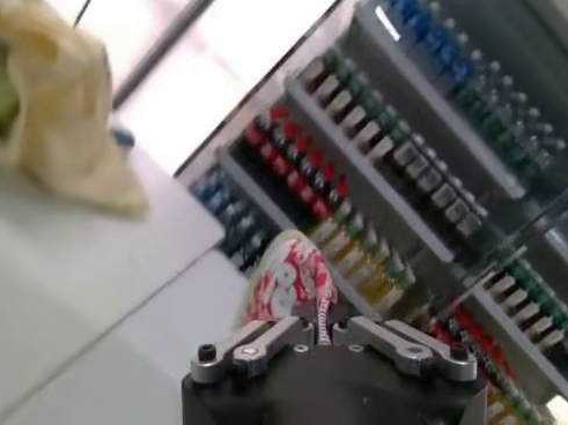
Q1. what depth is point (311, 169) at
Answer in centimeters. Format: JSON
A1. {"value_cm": 132.9}

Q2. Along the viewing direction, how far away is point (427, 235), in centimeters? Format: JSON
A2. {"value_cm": 131.1}

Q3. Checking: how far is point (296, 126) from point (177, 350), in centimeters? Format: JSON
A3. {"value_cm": 115.1}

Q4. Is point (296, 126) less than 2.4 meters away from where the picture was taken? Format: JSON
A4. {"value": true}

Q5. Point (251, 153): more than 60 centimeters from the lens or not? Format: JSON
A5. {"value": true}

